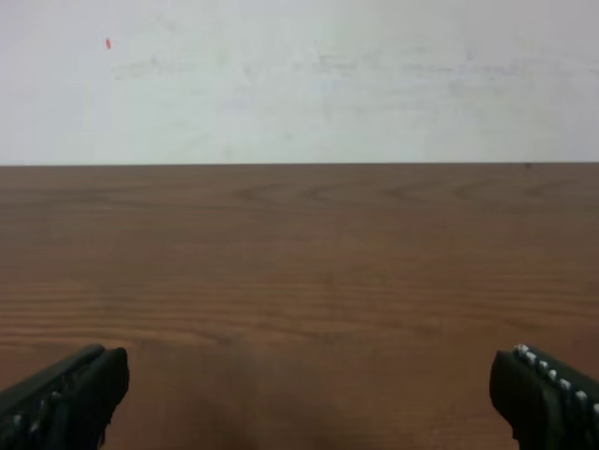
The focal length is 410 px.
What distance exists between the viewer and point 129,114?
0.577 metres

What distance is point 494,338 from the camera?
1.065ft

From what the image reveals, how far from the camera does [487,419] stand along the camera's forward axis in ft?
0.870

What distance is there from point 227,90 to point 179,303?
0.327 m

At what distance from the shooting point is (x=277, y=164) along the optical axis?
621mm

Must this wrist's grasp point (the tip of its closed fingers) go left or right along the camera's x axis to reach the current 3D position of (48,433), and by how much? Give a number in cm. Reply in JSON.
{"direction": "left", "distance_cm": 4.4}

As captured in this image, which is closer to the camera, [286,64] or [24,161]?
[286,64]

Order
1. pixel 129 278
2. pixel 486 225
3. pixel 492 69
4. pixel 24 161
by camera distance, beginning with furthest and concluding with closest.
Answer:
pixel 24 161
pixel 492 69
pixel 486 225
pixel 129 278

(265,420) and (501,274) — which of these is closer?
(265,420)

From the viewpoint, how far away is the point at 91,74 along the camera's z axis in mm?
550

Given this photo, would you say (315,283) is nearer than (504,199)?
Yes

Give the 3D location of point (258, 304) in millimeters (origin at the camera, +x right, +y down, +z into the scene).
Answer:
(-35, 70, 359)

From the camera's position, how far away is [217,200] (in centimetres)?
52.1

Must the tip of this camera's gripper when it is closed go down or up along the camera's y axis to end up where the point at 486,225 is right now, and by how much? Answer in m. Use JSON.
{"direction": "up", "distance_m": 0.033}

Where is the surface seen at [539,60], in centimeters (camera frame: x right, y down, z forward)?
(34.2, -23.3, 56.0)

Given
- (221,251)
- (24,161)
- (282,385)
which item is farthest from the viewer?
(24,161)

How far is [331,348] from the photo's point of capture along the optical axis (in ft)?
1.042

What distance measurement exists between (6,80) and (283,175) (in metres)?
0.391

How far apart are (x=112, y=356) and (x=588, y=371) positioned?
341mm

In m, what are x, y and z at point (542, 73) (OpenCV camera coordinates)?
(0.350, -0.219, 0.568)

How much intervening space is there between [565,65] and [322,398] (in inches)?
22.87

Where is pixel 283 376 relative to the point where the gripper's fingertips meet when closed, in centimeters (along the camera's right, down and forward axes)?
(-1.3, 7.7, 20.0)

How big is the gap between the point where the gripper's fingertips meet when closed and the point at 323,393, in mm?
207

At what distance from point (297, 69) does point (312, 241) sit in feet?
0.845

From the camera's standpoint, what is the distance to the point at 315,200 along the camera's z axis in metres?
0.523

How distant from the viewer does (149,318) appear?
0.345 metres

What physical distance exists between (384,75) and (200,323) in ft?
1.369
